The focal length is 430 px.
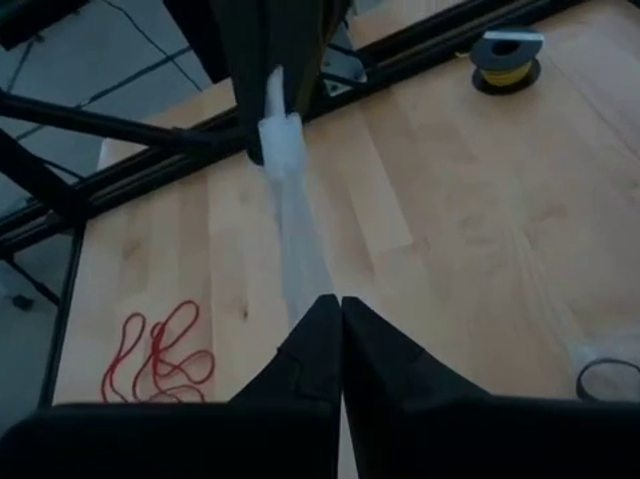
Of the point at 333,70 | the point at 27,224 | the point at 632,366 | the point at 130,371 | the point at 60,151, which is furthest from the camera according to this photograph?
the point at 60,151

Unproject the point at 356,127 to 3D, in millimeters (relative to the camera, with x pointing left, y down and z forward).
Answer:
(-42, -134, 521)

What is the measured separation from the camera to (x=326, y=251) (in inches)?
17.15

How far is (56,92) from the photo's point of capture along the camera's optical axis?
8.856 ft

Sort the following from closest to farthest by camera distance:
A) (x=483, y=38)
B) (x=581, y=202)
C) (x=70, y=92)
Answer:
(x=581, y=202)
(x=483, y=38)
(x=70, y=92)

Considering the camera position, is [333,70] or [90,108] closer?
[333,70]

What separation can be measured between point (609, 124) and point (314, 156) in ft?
0.953

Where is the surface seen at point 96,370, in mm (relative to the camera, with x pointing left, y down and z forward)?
(242, 142, 454)

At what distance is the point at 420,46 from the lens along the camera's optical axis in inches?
21.51

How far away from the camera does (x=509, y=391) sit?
31.6 centimetres

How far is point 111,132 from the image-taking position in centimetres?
51.4

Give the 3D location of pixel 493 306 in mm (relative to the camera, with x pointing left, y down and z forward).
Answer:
(-137, 53, 353)

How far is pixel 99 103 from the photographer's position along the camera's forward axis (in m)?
2.410

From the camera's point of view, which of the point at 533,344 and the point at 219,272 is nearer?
the point at 533,344

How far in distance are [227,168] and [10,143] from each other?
26.7 cm

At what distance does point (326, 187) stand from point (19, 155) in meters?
0.389

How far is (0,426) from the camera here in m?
1.352

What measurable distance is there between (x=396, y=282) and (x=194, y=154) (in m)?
0.329

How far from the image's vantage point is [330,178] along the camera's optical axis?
1.607 ft

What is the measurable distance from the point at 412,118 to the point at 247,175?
0.679ft

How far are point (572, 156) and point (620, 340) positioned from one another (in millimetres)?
172

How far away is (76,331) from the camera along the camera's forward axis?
19.52 inches

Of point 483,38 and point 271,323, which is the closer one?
point 271,323
